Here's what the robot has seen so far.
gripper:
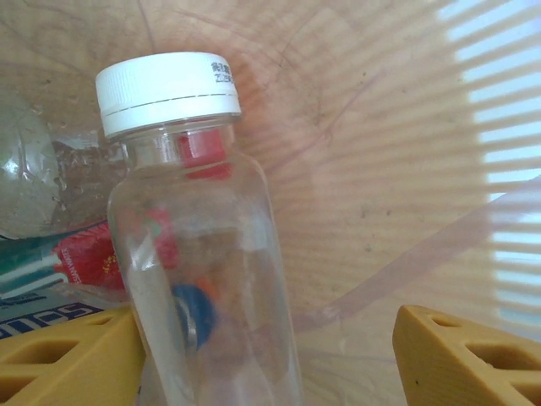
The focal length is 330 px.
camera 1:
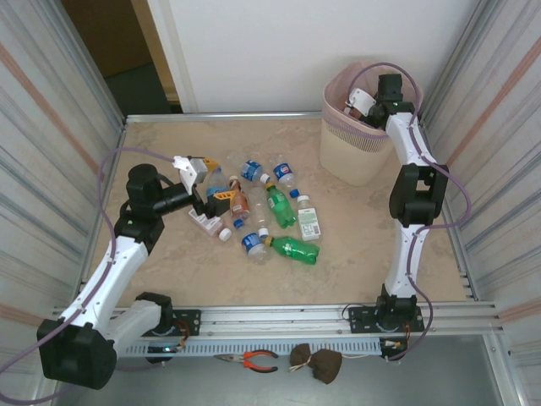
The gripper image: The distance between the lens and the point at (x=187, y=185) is 8 cm.
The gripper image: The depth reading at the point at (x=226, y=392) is 8 cm.
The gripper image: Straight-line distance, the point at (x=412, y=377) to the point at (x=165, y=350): 6 cm.
